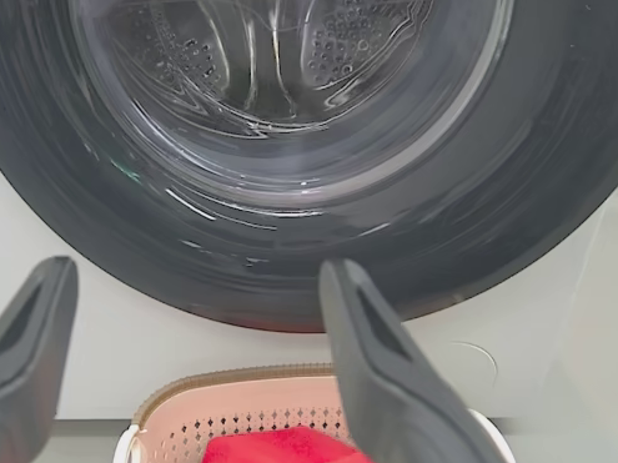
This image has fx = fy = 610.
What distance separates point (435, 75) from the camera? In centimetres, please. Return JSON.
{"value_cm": 46.7}

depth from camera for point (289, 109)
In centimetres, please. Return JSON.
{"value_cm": 49.6}

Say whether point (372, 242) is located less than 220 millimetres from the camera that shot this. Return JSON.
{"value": false}

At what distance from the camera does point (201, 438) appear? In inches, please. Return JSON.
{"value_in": 21.3}

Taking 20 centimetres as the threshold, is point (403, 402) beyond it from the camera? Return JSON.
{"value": false}

